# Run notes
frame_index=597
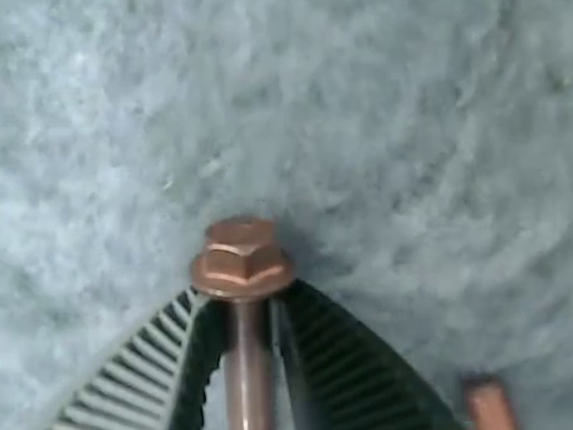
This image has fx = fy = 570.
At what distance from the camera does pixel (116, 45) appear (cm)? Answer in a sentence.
From where the picture was taken, pixel (116, 45) is about 10.1 centimetres away.

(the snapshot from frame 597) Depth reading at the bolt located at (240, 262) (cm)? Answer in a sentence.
The range from the camera to the bolt located at (240, 262) is 10.5 centimetres.

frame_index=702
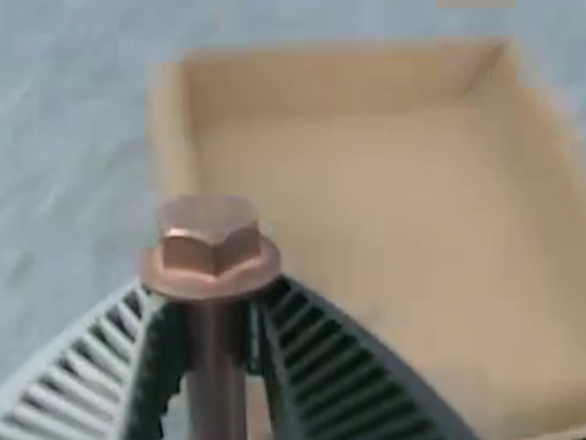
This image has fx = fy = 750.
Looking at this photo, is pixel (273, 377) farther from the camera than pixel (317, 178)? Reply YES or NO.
NO

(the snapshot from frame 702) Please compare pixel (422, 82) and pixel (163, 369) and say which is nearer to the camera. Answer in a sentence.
Out of pixel (422, 82) and pixel (163, 369), closest to the camera is pixel (163, 369).

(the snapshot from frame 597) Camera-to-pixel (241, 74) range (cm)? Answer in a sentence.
Pixel (241, 74) has a depth from the camera of 10.3 centimetres.

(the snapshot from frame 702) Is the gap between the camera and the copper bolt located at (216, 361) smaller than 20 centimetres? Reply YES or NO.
YES

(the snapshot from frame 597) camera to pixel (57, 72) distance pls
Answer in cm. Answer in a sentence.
Pixel (57, 72) lies at roughly 10.2 centimetres from the camera.

